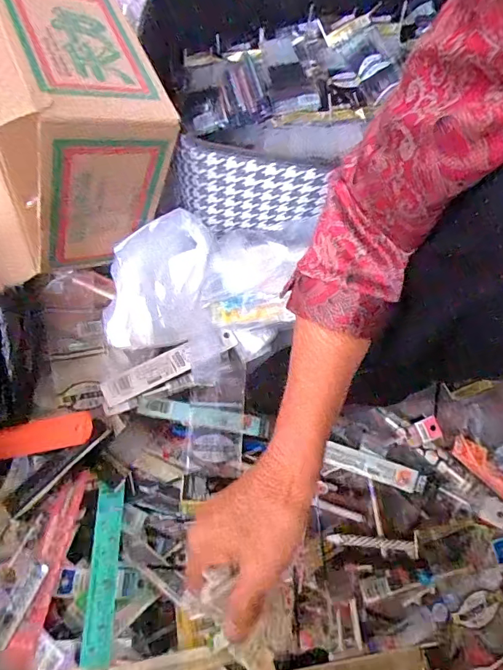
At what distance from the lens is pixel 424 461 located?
19.55 inches

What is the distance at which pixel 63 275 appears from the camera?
0.528m

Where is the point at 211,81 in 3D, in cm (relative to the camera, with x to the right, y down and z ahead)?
(-5.5, -35.1, 59.9)

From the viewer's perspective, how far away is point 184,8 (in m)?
0.561

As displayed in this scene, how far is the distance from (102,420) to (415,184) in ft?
1.338

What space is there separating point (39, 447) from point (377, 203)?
1.372 ft

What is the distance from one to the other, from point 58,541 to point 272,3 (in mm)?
711

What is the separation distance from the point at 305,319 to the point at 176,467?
11.57 inches

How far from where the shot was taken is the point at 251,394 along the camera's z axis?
0.514 metres

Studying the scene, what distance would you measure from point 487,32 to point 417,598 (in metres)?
0.501

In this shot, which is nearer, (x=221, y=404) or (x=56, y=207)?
(x=56, y=207)

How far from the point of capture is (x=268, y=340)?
544 millimetres

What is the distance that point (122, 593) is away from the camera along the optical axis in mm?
428

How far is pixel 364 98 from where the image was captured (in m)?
0.576

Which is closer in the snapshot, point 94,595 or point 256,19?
point 94,595

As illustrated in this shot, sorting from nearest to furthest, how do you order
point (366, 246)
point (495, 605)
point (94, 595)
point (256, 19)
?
point (366, 246)
point (94, 595)
point (495, 605)
point (256, 19)

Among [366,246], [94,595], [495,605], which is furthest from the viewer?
[495,605]

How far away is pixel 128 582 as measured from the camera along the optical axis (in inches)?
17.04

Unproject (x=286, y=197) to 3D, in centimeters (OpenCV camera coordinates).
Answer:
(3.9, -15.1, 47.2)

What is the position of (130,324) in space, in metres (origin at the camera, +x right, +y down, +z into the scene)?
(-0.138, -0.012, 0.493)

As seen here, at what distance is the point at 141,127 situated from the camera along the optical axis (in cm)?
38.9

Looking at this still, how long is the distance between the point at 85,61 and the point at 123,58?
3.8 cm

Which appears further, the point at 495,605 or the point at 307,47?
the point at 307,47
